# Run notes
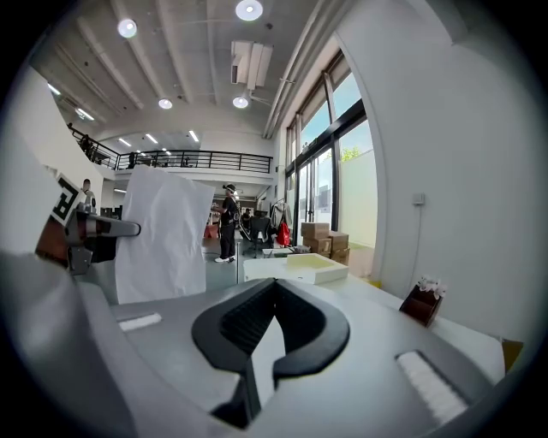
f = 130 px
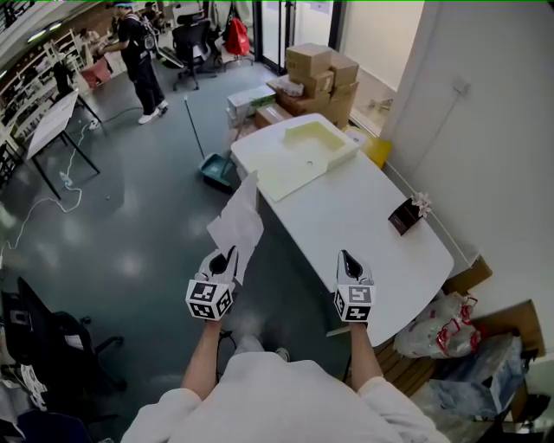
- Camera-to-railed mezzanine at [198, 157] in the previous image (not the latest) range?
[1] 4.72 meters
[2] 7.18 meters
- [1]
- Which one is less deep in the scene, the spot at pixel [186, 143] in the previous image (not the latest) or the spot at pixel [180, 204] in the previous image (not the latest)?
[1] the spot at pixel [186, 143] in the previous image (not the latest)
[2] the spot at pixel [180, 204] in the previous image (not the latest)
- [2]
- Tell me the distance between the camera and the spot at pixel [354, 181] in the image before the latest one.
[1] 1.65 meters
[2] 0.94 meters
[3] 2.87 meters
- [1]
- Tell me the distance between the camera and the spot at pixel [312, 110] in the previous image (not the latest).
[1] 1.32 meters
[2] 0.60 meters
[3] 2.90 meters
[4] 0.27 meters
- [3]
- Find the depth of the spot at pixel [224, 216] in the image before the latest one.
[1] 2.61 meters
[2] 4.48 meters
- [1]
